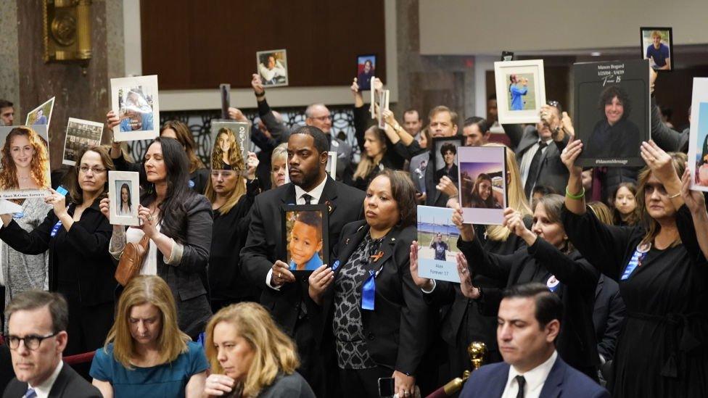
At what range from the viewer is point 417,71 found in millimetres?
13430

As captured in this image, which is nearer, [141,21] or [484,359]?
[484,359]

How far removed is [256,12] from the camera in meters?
12.1

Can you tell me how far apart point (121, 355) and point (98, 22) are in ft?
21.3

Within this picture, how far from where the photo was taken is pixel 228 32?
1191cm

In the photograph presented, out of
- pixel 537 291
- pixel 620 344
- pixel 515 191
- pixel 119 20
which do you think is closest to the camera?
pixel 537 291

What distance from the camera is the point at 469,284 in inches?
205

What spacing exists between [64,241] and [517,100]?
3141 millimetres

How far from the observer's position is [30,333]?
422 cm

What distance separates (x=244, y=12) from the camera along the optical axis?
12031 mm

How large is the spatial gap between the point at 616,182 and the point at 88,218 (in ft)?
14.1

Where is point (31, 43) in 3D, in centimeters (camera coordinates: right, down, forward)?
(-308, -149, 1042)

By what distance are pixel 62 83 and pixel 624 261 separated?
719 centimetres

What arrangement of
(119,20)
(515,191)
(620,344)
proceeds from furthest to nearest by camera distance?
1. (119,20)
2. (515,191)
3. (620,344)

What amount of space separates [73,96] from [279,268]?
19.3ft

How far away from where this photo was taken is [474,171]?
5.15 meters

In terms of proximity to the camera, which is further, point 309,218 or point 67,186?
point 67,186

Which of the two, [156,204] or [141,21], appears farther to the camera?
[141,21]

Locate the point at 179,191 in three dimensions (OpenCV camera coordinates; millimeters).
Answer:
(-982, -45, 6129)

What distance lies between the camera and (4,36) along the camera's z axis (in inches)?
405

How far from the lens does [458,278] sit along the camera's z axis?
204 inches

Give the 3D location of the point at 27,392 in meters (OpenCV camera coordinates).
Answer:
(-1.29, 0.76, 4.29)

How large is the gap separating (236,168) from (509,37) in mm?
6139
